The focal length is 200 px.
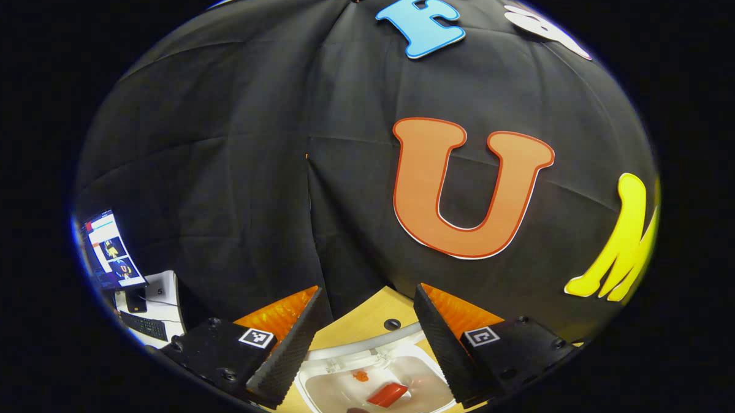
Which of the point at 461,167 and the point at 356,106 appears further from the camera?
the point at 356,106

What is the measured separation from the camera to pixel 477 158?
285 mm

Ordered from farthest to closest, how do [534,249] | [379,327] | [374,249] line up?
[379,327], [374,249], [534,249]

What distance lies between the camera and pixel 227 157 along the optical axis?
1.371 ft

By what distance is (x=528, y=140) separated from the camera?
0.216 meters

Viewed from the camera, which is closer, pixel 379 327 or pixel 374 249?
pixel 374 249

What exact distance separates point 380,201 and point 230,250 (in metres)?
0.513

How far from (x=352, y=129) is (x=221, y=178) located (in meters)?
0.389

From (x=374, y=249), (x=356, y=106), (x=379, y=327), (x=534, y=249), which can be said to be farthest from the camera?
(x=379, y=327)

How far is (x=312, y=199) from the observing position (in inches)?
22.18

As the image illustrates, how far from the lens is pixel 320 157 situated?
49.6 cm

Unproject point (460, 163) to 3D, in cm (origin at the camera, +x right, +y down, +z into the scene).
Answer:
(16.1, -8.6, 30.7)

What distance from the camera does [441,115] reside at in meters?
0.308

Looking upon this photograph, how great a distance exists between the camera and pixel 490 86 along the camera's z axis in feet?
0.754

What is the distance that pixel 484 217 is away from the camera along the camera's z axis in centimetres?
29.4

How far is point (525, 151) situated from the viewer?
0.225m

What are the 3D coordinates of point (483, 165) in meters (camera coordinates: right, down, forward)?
(0.194, -0.079, 0.281)

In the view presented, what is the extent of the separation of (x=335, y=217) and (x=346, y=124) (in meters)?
0.289

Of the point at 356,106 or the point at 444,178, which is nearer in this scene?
the point at 444,178

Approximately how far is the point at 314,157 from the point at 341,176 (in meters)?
0.109

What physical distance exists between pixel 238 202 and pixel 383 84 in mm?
518

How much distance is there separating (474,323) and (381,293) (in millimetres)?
590

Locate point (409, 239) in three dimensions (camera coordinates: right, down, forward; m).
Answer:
(0.090, 0.079, 0.403)
